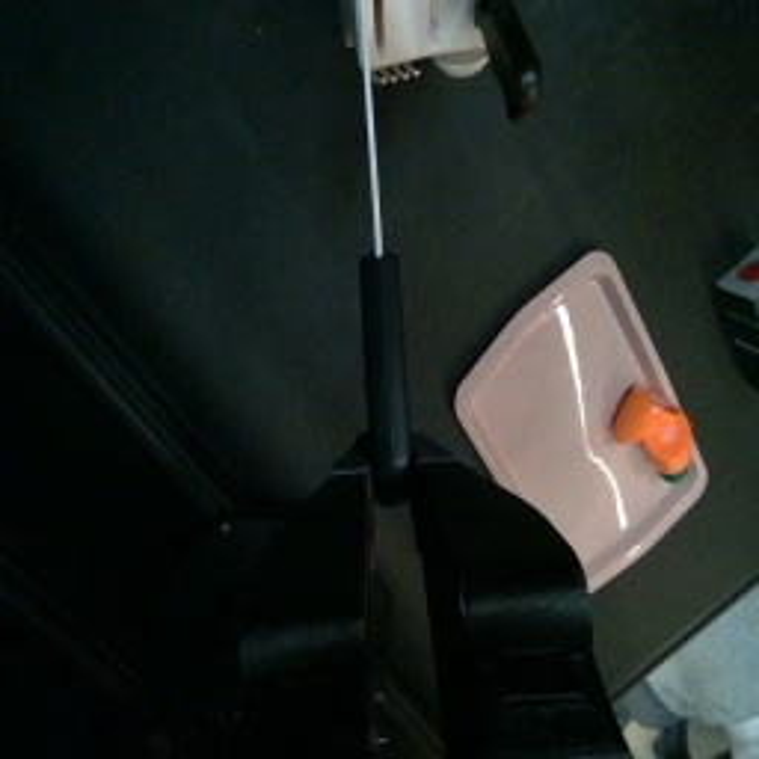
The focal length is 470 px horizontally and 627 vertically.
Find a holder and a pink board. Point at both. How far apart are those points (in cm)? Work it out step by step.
Holder: pixel (431, 31), depth ≈ 21.9 cm
Pink board: pixel (582, 416), depth ≈ 37.3 cm
Offset across the image ≈ 20.1 cm
Depth offset = 37.3 − 21.9 = 15.4 cm
Straight-line distance = √(offset across the image² + depth offset²) = √(20.1² + 15.4²) = 25.3 cm
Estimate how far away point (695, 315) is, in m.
0.361
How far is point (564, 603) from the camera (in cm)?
7.3
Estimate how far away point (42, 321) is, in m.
0.322
